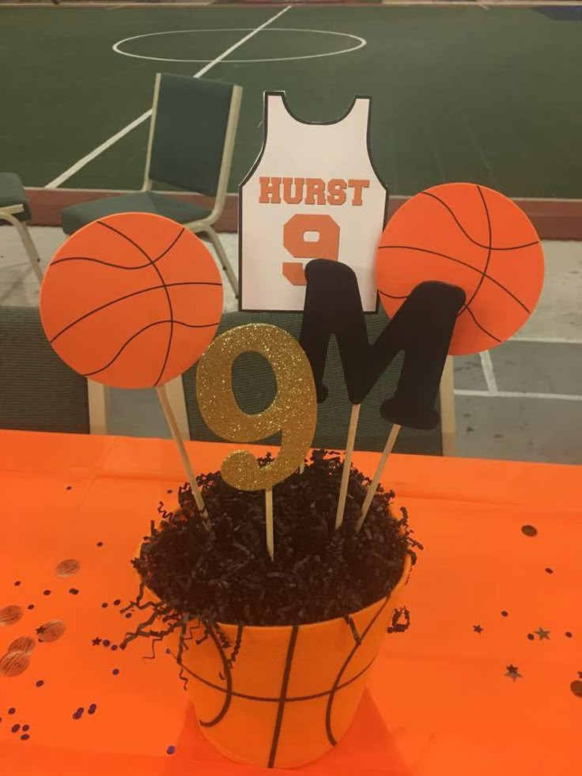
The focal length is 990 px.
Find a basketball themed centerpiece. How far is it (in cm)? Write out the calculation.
Pixel: (285, 512)
Endpoints: (230, 758), (321, 259)
Size in pixels = sqrt((321 - 230)^2 + (758 - 259)^2) = 507 px
True size: about 30.9 cm
Distance from the camera = focal length * true size / size in pixels = 990 * 30.9 / 507 = 60.3 cm
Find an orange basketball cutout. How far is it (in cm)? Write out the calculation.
Pixel: (131, 300)
Endpoints: (43, 325), (218, 274)
Size in pixels = sqrt((218 - 43)^2 + (325 - 274)^2) = 182 px
True size: about 11.0 cm
Distance from the camera = focal length * true size / size in pixels = 990 * 11.0 / 182 = 59.8 cm
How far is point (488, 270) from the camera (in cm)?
61.5
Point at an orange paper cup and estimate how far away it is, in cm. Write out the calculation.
Pixel: (282, 683)
Endpoints: (197, 716), (382, 640)
Size in pixels = sqrt((382 - 197)^2 + (716 - 640)^2) = 200 px
True size: about 12.1 cm
Distance from the camera = focal length * true size / size in pixels = 990 * 12.1 / 200 = 59.9 cm
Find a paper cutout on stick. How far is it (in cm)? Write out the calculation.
Pixel: (308, 206)
Endpoints: (283, 308), (356, 98)
Size in pixels = sqrt((356 - 283)^2 + (308 - 98)^2) = 222 px
True size: about 17.3 cm
Distance from the camera = focal length * true size / size in pixels = 990 * 17.3 / 222 = 77.1 cm
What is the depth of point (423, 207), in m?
0.62
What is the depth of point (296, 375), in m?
0.58
